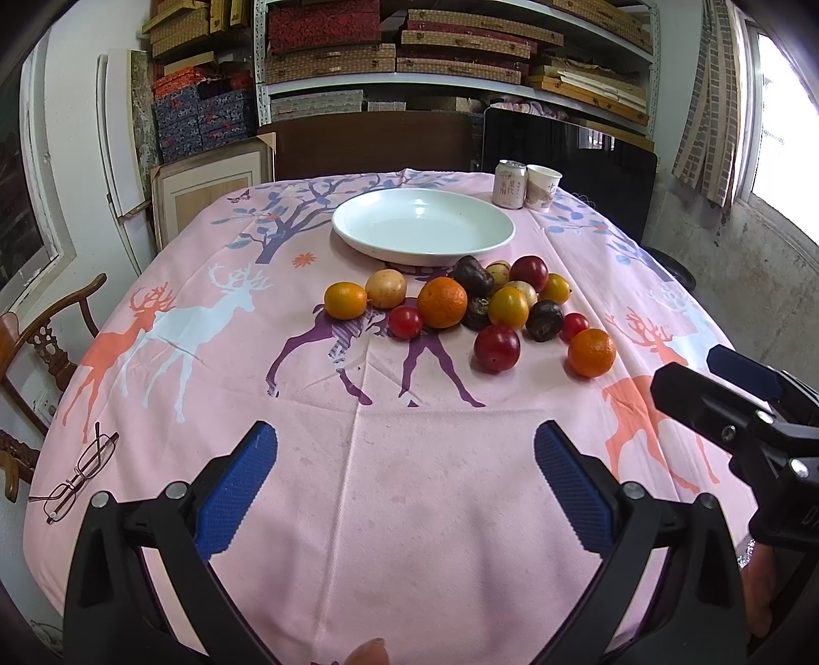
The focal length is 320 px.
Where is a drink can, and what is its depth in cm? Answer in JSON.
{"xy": [510, 184], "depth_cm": 52.3}
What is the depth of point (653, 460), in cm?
17.9
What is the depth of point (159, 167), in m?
0.95
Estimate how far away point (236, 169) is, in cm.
104.2
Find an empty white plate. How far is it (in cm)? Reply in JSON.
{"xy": [423, 225], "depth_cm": 45.7}
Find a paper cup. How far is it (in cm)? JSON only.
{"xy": [544, 187], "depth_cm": 51.4}
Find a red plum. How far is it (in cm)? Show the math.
Location: (497, 347)
Edge pixels: (497, 324), (497, 374)
Span in pixels = 374 - 324 = 50 px
Actual span ≈ 4.1 cm
Distance = focal length × actual span / span in pixels = 320 × 4.1 / 50 = 26.2 cm
